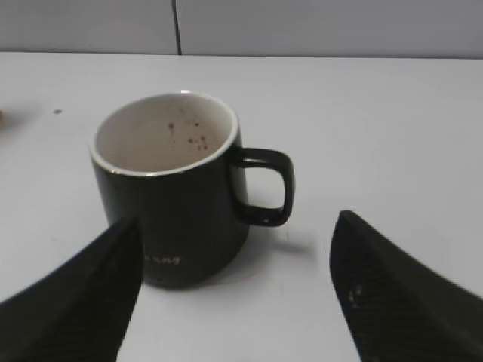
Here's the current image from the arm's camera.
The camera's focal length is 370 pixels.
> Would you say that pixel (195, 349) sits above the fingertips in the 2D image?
no
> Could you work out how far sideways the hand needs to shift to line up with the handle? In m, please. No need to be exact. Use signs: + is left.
-0.02
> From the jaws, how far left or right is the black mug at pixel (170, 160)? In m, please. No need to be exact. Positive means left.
0.05
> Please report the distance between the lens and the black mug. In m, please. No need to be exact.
0.26
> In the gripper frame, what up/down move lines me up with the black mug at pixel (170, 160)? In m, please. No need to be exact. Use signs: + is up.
-0.03
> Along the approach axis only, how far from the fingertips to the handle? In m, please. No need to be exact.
0.09
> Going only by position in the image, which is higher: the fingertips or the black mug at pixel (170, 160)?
the black mug at pixel (170, 160)
